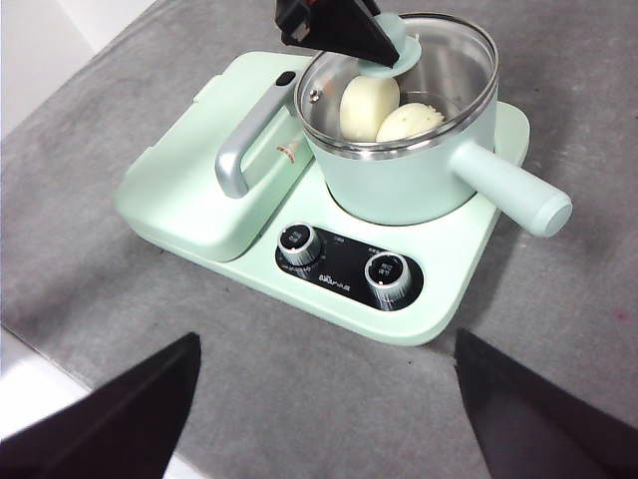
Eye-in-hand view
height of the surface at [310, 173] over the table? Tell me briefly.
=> It's 2.2 inches up.
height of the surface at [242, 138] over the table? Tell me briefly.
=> It's 4.9 inches up.
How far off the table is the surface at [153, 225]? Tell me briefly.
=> It's 3.2 inches up.
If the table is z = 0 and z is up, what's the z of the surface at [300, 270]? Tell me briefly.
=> It's 2.3 inches up.
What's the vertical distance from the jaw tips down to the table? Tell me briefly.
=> I'd estimate 9.7 inches.
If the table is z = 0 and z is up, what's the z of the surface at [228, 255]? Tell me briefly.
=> Its height is 2.5 inches.
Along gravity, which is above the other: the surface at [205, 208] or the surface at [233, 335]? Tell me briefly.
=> It's the surface at [205, 208].
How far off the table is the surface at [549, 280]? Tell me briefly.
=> It's 0.0 inches up.
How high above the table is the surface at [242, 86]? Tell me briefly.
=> Its height is 3.5 inches.
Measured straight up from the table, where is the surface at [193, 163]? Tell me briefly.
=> It's 3.5 inches up.
